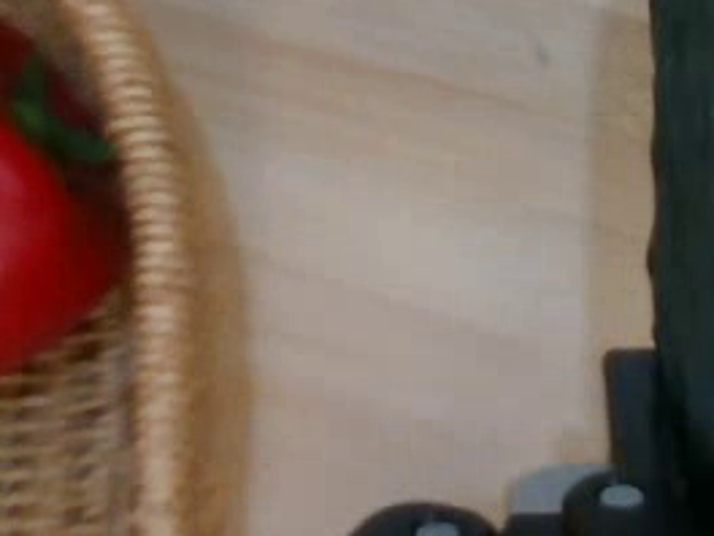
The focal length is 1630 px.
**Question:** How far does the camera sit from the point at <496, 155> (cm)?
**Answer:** 35 centimetres.

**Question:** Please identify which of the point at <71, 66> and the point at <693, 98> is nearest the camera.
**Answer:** The point at <693, 98>.

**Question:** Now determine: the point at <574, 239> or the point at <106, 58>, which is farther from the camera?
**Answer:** The point at <574, 239>.

